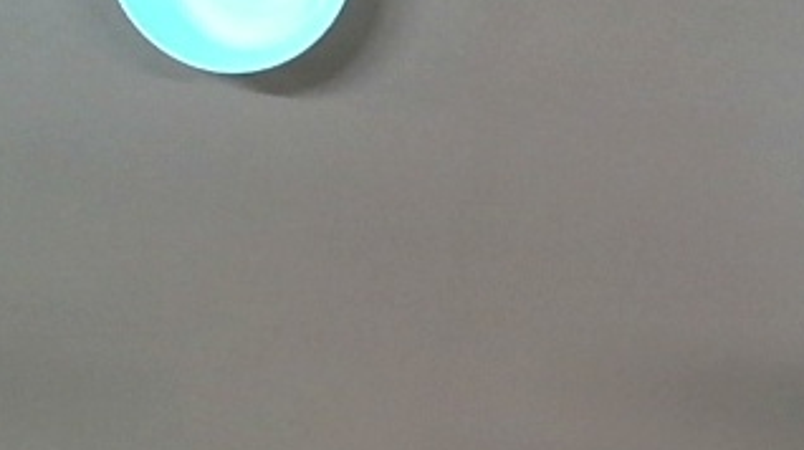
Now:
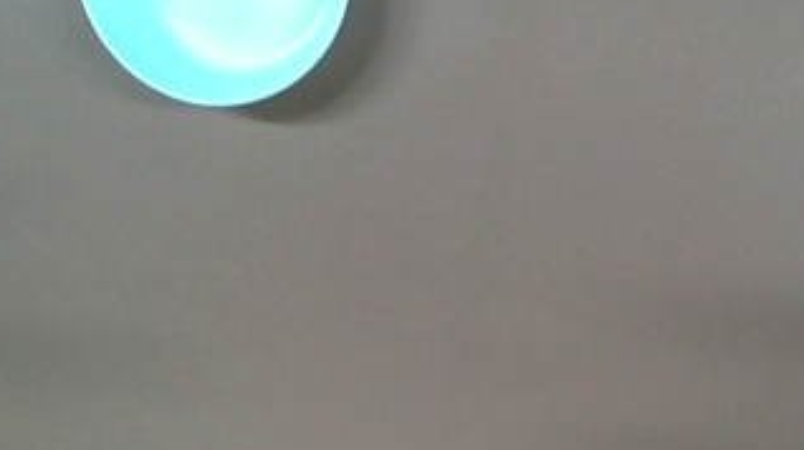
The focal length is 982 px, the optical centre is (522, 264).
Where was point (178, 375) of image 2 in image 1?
[180, 331]
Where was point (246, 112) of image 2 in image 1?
[252, 83]
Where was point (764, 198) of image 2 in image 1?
[726, 172]
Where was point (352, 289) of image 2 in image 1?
[346, 251]
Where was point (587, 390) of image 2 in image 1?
[563, 349]
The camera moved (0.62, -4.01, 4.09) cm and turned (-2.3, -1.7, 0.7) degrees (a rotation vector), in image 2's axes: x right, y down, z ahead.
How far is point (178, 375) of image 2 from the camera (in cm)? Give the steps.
In image 1: (180, 331)
Lens distortion: small
Without the rotation = (180, 331) rotated by (2.3, 1.7, -0.7) degrees = (214, 295)
Disparity in y = 295 - 375 = -80 px
Pixels from centre = 295 - 264 = 31 px
Depth = (focal length · move down - pixels from centre · move ahead) / disparity = (982 · (-4.01) - 31 · 4.09) / (-80) = (-3937.82 - 126.79) / (-80) = -4064.61 / (-80) = 50.8 cm
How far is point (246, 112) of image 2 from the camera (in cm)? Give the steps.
In image 1: (252, 83)
Lens distortion: small
Without the rotation = (252, 83) rotated by (2.3, 1.7, -0.7) degrees = (279, 47)
Disparity in y = 47 - 112 = -65 px
Pixels from centre = 47 - 264 = -217 px
Depth = (focal length · move down - pixels from centre · move ahead) / disparity = (982 · (-4.01) - (-217) · 4.09) / (-65) = (-3937.82 - (-887.53)) / (-65) = -3050.29 / (-65) = 46.9 cm
